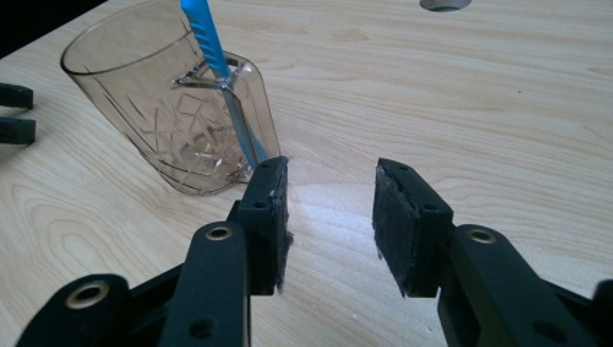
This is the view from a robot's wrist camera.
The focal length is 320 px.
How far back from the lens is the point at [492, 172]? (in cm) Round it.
About 18 centimetres.
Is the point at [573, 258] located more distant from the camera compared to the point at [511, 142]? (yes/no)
No.
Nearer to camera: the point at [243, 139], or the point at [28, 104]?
The point at [243, 139].
